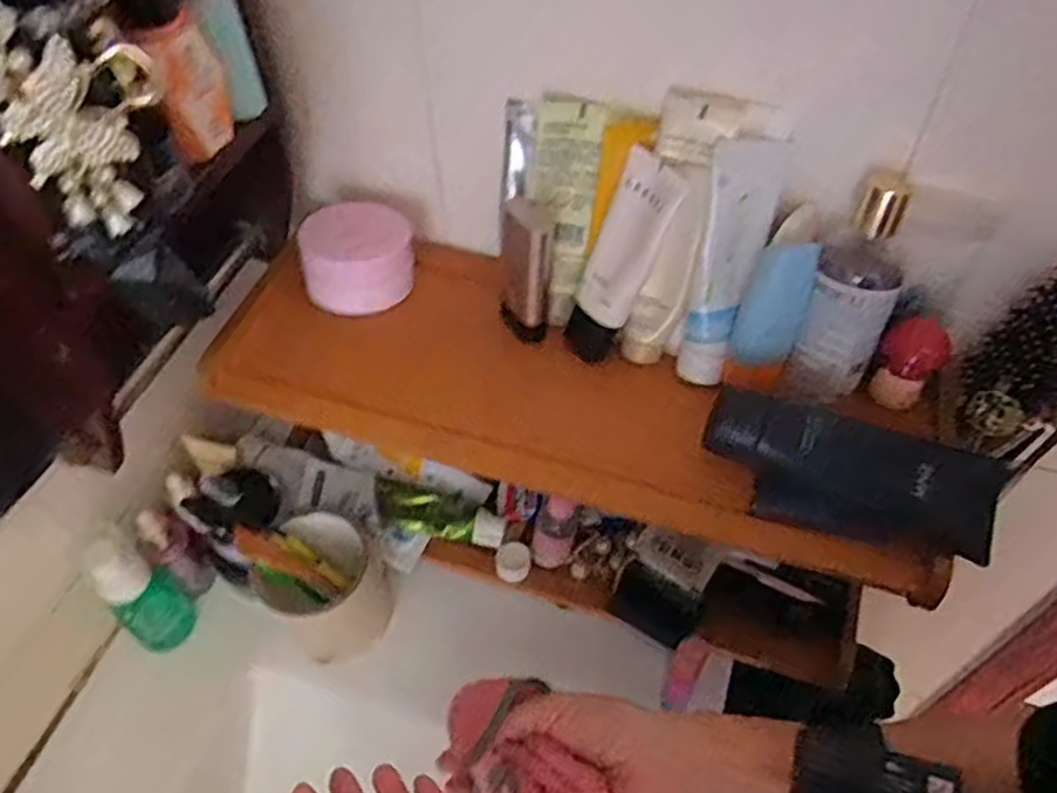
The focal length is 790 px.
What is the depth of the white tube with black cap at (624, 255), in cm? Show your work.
Opposite edges: (661, 159), (581, 361)
Real size ≈ 14.1 cm
Apparent size = sqrt((661 - 581)^2 + (361 - 159)^2) = 217 px
Distance from the camera = focal length * real size / apparent size = 790 * 14.1 / 217 = 51.3 cm
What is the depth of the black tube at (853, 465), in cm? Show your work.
Opposite edges: (701, 439), (996, 511)
Real size ≈ 18.2 cm
Apparent size = sqrt((996 - 701)^2 + (511 - 439)^2) = 304 px
Distance from the camera = focal length * real size / apparent size = 790 * 18.2 / 304 = 47.3 cm
